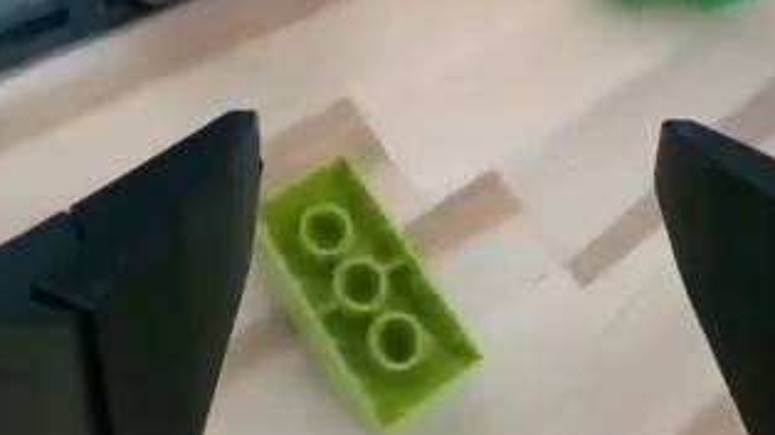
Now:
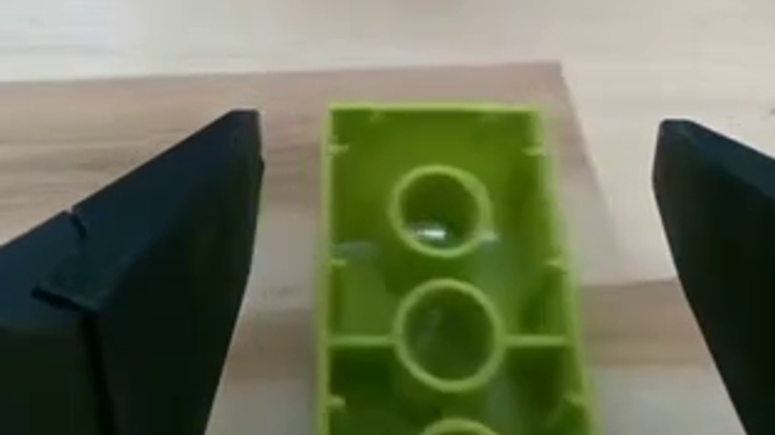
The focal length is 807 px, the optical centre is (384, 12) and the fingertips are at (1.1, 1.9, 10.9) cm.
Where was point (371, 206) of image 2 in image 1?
[304, 243]
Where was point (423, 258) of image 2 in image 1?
[330, 257]
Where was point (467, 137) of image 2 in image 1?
[321, 184]
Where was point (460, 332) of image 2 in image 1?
[361, 281]
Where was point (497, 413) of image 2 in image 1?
[400, 311]
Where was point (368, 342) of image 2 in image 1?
[331, 306]
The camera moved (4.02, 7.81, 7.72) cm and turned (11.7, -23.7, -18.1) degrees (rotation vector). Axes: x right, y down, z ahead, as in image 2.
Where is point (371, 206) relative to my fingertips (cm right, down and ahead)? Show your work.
Same point in image 1: (304, 243)
Lens distortion: small
Corrected for the turn = (304, 243) rotated by (-11.7, 23.7, 18.1) degrees = (543, 458)
Shift in y = 458 − 206 = 252 px
Pixels from centre = 458 − 12 = 446 px
Depth = (focal length × move down − pixels from centre × move ahead) / shift = (807 × 7.81 − 446 × 7.72) / 252 = (6302.67 − 3443.12) / 252 = 2859.55 / 252 = 11.3 cm
Right of the camera = (x − centre x) × depth / focal length = (371 − 384) × 11.3 / 807 = -0.2 cm
Down from the camera = (y − centre y) × depth / focal length = (206 − 12) × 11.3 / 807 = 2.7 cm
Offset = (right, down, depth) − fingertips = (-0.2, 2.7, 11.3) − (1.1, 1.9, 10.9) = (-1.3, 0.8, 0.4) cm
Is that point where the fingertips would close? yes
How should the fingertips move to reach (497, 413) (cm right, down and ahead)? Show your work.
Same point in image 1: (400, 311)
Lens distortion: small
Corrected for the turn = (400, 311) rotated by (-11.7, 23.7, 18.1) degrees = (626, 596)
Shift in y = 596 − 413 = 183 px
Pixels from centre = 596 − 12 = 584 px
Depth = (focal length × move down − pixels from centre × move ahead) / shift = (807 × 7.81 − 584 × 7.72) / 183 = (6302.67 − 4508.48) / 183 = 1794.19 / 183 = 9.8 cm
Right of the camera = (x − centre x) × depth / focal length = (497 − 384) × 9.8 / 807 = 1.4 cm
Down from the camera = (y − centre y) × depth / focal length = (413 − 12) × 9.8 / 807 = 4.9 cm
Offset = (right, down, depth) − fingertips = (1.4, 4.9, 9.8) − (1.1, 1.9, 10.9) = (0.3, 3.0, -1.1) cm
Is that point where the fingertips would close? no
